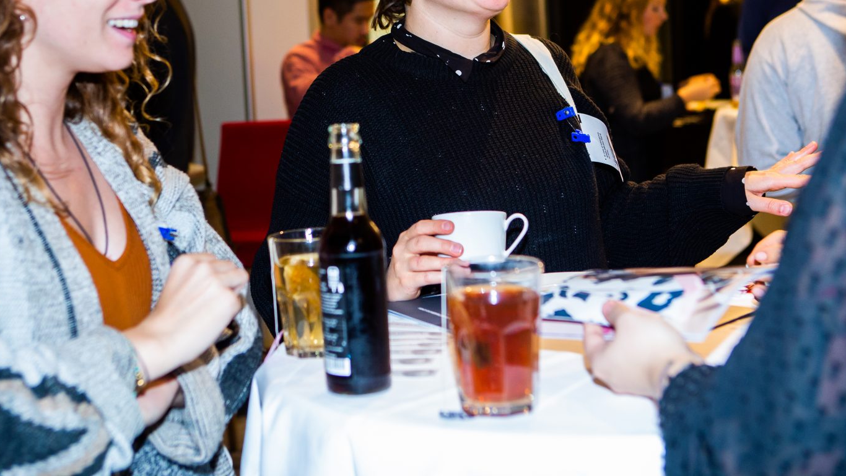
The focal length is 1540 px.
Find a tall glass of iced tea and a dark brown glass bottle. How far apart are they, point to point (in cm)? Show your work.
Tall glass of iced tea: pixel (495, 332), depth ≈ 125.4 cm
Dark brown glass bottle: pixel (352, 277), depth ≈ 130.2 cm
Offset in the image plane ≈ 12.3 cm
Depth offset = 130.2 - 125.4 = 4.8 cm
Total distance = sqrt(offset in the image plane^2 + depth offset^2) = sqrt(12.3^2 + 4.8^2) = 13.2 cm
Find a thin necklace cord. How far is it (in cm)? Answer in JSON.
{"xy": [93, 187], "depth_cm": 154.6}
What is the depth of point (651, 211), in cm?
192.4
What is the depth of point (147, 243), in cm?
154.9
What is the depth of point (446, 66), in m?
1.900
